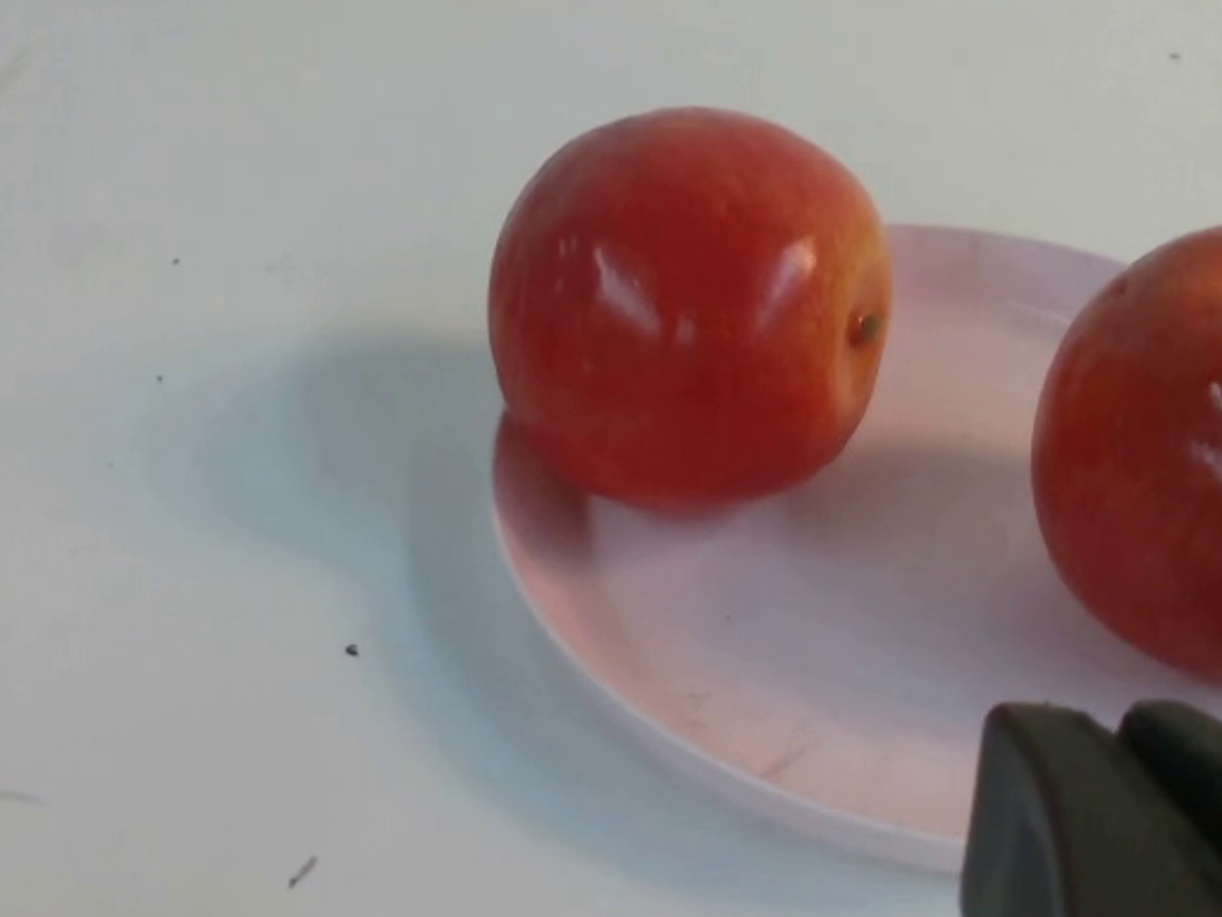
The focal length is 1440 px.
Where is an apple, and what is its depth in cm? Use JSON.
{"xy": [688, 266], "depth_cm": 24.9}
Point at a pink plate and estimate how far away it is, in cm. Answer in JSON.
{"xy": [812, 643], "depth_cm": 27.7}
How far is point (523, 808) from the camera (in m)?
0.25
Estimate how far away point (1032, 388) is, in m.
0.33
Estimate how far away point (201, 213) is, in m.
0.40
